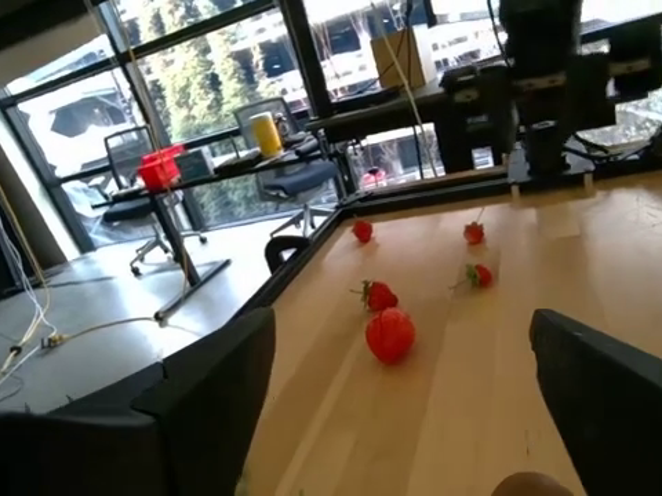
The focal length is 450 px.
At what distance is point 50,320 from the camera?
3.119m

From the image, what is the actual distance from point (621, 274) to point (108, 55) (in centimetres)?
404.3

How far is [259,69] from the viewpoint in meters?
3.303

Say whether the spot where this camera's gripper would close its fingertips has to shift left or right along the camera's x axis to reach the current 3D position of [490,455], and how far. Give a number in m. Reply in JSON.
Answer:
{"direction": "right", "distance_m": 0.085}

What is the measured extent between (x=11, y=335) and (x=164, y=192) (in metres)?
1.658

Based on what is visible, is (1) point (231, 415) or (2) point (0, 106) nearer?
(1) point (231, 415)

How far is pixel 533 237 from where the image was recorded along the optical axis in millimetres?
549

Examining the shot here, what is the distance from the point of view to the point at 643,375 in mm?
66

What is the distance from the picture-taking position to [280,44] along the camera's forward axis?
10.484 feet

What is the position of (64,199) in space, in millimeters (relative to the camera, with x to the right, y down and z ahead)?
(-2411, -444, 4224)

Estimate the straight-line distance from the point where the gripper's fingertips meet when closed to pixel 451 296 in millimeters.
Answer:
388

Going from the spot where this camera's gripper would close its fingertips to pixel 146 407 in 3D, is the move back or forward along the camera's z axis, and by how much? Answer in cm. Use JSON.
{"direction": "back", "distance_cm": 4.6}

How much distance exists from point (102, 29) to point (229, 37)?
38.37 inches

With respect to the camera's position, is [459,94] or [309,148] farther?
[309,148]

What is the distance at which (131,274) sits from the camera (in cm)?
353.1

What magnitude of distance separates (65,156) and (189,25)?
170.6 cm

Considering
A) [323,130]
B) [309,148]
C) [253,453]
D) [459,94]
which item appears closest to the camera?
[253,453]

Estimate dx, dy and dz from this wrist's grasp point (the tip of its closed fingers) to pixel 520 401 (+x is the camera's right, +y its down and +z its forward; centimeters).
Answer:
(11.9, 9.2, 20.4)

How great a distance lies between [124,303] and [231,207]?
3.660 ft

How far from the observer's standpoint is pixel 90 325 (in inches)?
110.14

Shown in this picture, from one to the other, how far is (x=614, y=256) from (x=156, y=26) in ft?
12.171

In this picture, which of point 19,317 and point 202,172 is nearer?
point 202,172

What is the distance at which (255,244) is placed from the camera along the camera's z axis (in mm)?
3389

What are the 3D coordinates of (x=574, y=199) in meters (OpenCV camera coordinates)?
(0.352, -0.071, 0.617)

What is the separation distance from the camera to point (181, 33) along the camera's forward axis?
3.354 m

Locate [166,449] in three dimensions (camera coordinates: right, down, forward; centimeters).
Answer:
(-2.2, 2.8, 6.2)

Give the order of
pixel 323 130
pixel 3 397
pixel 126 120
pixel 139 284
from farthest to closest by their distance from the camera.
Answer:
pixel 126 120 > pixel 139 284 > pixel 3 397 > pixel 323 130
